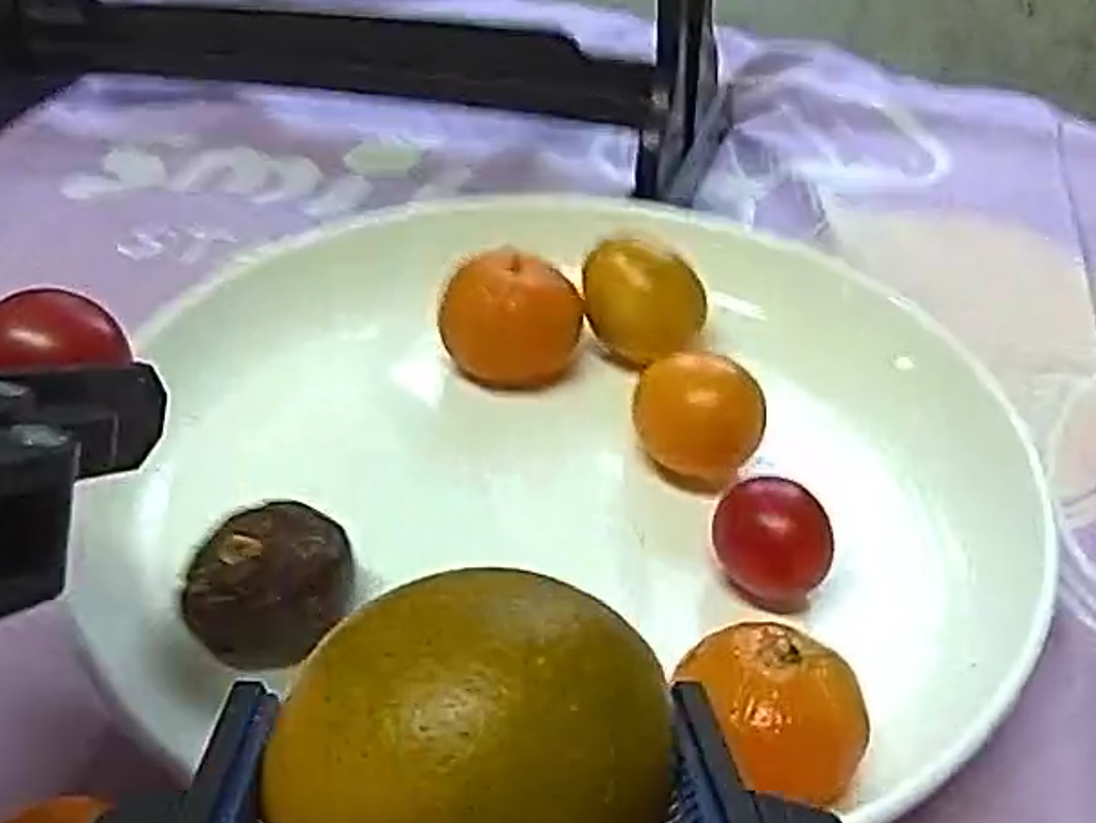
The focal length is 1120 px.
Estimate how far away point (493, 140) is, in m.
0.474
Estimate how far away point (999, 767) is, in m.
0.233
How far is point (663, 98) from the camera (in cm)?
39.2
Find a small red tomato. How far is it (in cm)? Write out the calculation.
Pixel: (772, 533)
Edges: (712, 542), (832, 542)
Size in the image = 832 − 712 = 120 px
Real size ≈ 2.9 cm
Depth = focal length × real size ÷ size in the image = 1120 × 2.9 ÷ 120 = 27.1 cm
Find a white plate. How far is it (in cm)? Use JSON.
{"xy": [308, 377], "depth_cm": 34.4}
